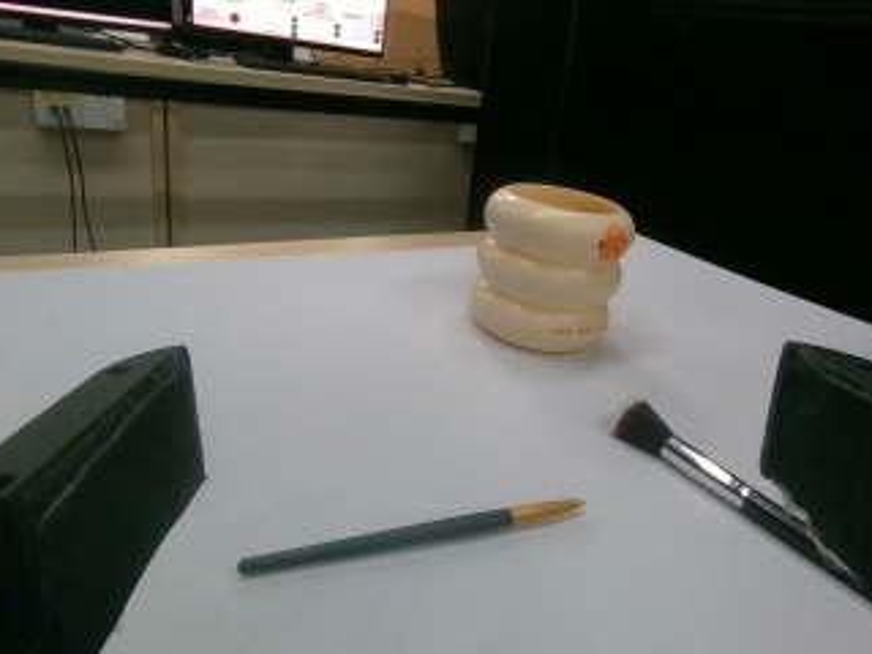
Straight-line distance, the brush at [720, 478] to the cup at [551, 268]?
15.7 centimetres.
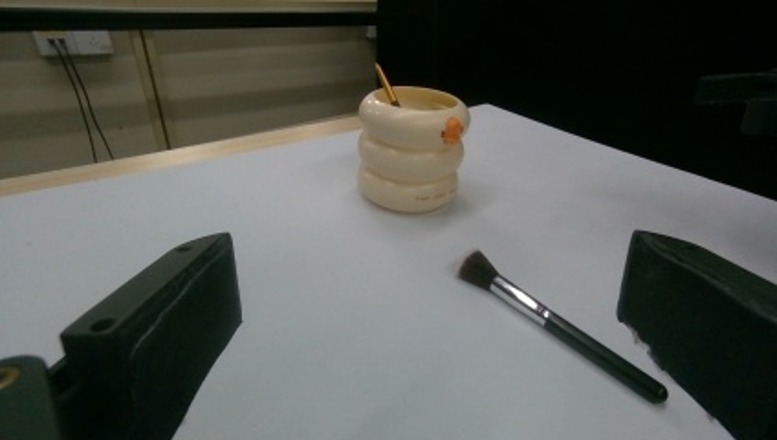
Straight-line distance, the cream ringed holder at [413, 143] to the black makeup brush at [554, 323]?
17.6 centimetres.
